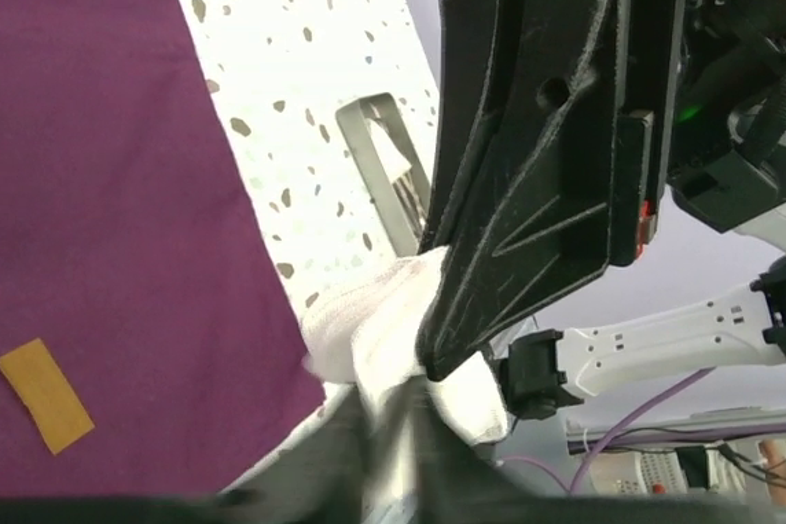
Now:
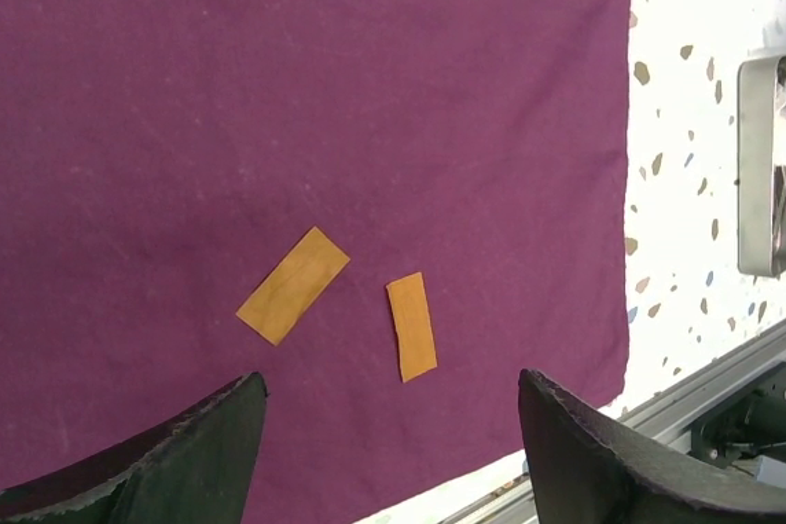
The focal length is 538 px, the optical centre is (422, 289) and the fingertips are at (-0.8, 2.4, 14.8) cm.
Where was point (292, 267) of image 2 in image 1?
out of view
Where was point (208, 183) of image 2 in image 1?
out of view
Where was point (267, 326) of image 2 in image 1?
out of view
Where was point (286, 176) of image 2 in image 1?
out of view
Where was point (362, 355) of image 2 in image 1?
out of view
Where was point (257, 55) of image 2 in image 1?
out of view
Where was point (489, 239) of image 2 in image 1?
[119, 292]
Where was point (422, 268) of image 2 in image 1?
[40, 334]
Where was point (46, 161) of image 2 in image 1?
out of view
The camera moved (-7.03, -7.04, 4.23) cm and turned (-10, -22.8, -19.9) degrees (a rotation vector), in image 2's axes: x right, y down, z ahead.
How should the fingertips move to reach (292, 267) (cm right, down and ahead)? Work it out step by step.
In image 1: out of view, so can't triangulate
Estimated depth ≈ 25.7 cm
Right of the camera = (x - centre x) · depth / focal length = (292 - 422) · 25.7 / 538 = -6.2 cm
Down from the camera = (y - centre y) · depth / focal length = (267 - 289) · 25.7 / 538 = -1.1 cm
Offset = (right, down, depth) - fingertips = (-6.2, -1.1, 25.7) - (-0.8, 2.4, 14.8) = (-5.4, -3.5, 10.9) cm
Between the fingers? no
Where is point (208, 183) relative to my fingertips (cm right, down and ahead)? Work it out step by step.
In image 1: out of view, so can't triangulate
Estimated depth ≈ 23.0 cm
Right of the camera = (x - centre x) · depth / focal length = (208 - 422) · 23.0 / 538 = -9.1 cm
Down from the camera = (y - centre y) · depth / focal length = (183 - 289) · 23.0 / 538 = -4.5 cm
Offset = (right, down, depth) - fingertips = (-9.1, -4.5, 23.0) - (-0.8, 2.4, 14.8) = (-8.3, -6.9, 8.2) cm
Between the fingers? no
